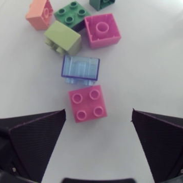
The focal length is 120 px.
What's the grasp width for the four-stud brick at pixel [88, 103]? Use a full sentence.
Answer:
The width of the four-stud brick at pixel [88, 103] is 3.1 centimeters.
